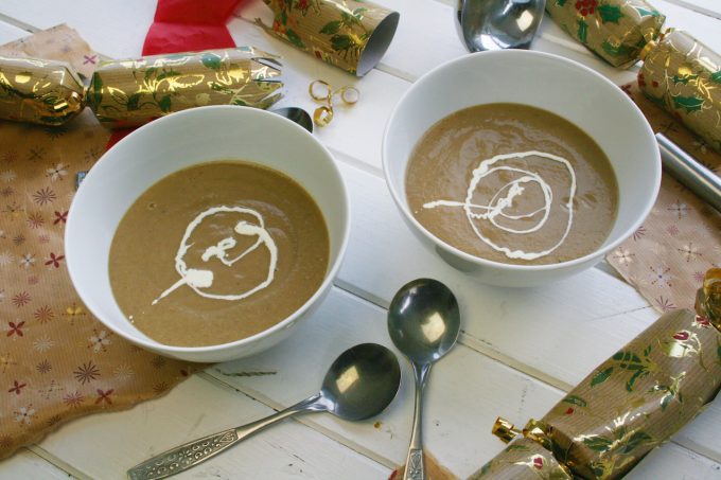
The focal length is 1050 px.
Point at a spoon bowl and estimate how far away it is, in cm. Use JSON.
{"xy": [424, 320], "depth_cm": 57.0}
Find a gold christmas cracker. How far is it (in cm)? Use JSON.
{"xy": [182, 85], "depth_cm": 64.3}
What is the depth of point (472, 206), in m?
0.599
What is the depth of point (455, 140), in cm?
62.2
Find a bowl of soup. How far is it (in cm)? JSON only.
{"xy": [209, 233], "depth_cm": 59.7}
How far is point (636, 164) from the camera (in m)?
0.584
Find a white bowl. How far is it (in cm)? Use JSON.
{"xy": [173, 157], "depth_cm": 61.1}
